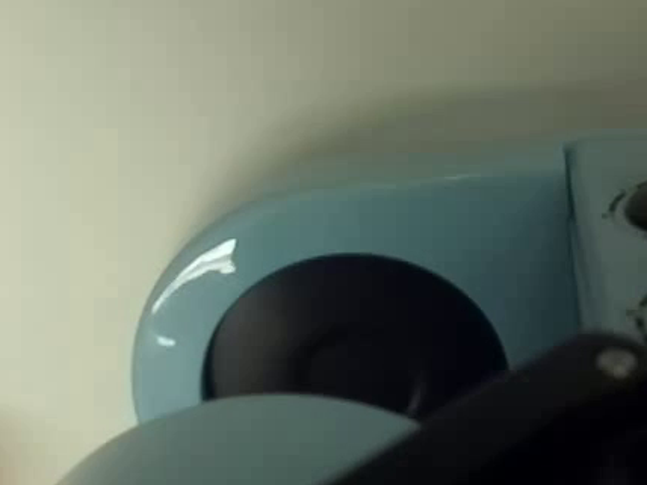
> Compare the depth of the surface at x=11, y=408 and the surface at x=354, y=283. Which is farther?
That would be the surface at x=11, y=408.
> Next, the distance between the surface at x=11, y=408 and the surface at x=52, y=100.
Close to 10.7 centimeters.
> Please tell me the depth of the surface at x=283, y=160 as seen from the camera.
I'd estimate 34.8 centimeters.
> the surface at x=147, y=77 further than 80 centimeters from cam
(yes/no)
no
